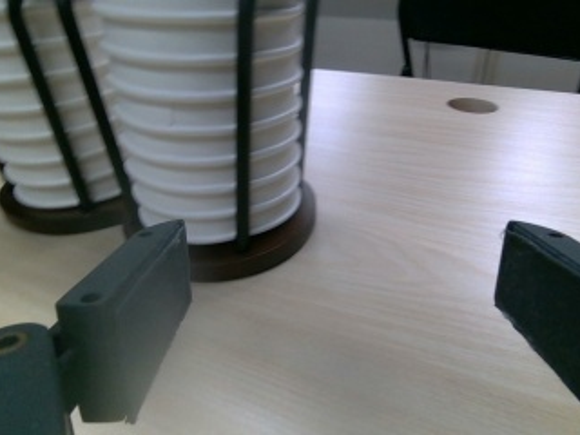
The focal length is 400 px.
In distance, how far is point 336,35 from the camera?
1.55 m

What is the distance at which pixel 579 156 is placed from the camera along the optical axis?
289 millimetres

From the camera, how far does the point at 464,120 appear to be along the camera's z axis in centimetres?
35.8

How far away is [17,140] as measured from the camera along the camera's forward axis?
8.10 inches

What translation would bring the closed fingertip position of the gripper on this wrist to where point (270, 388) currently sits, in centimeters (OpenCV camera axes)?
(-2.1, 5.6, 3.1)

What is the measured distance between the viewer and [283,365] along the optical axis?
0.495 feet

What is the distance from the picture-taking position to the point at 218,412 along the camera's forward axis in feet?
0.45

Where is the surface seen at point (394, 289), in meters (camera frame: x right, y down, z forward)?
(0.049, 0.033, 0.181)

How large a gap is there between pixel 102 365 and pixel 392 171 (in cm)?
24.4

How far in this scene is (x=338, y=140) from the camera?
12.91 inches

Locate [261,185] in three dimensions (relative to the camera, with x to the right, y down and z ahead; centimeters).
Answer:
(-1.3, -1.5, 18.4)

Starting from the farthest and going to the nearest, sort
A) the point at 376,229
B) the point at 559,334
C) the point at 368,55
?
the point at 368,55 > the point at 376,229 > the point at 559,334

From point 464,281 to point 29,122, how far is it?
0.23 m

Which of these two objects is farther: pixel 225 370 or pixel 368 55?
pixel 368 55

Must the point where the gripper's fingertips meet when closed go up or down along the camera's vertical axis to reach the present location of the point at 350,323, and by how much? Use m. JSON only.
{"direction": "down", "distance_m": 0.038}

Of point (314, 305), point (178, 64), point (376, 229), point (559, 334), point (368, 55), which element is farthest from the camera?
point (368, 55)

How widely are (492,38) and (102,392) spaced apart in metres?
1.01

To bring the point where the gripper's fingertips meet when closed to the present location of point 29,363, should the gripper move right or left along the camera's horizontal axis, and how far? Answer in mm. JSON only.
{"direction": "left", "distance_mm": 50}

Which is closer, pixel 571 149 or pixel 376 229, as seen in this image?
pixel 376 229

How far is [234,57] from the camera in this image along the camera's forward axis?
0.480ft

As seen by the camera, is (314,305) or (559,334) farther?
(314,305)

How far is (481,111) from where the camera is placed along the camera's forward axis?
0.38 meters

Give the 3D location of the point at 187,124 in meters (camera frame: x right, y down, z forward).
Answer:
(-0.041, -0.037, 0.159)

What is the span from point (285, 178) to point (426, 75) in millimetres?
1453

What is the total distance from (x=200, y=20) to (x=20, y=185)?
0.16m

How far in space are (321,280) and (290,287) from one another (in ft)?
0.05

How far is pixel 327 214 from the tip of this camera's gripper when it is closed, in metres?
0.12
